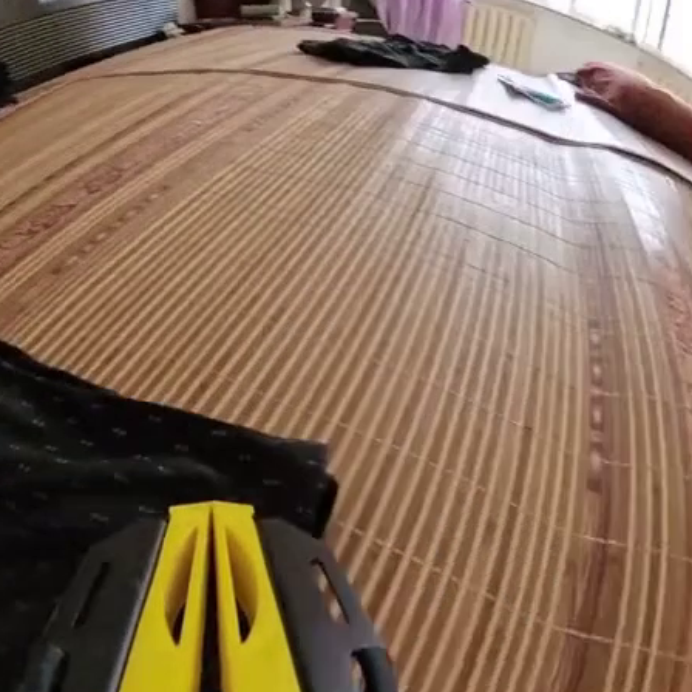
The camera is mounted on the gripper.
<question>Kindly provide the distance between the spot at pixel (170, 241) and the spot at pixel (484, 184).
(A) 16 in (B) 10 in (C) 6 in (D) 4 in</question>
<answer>(A)</answer>
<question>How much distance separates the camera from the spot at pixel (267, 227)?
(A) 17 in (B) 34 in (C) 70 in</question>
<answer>(A)</answer>
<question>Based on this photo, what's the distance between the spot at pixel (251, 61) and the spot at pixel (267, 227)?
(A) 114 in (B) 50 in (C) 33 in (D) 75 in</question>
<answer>(C)</answer>
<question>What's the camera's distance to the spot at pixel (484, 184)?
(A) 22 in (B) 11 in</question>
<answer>(A)</answer>
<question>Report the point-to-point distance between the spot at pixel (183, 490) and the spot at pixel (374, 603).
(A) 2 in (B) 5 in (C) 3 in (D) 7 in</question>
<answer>(B)</answer>
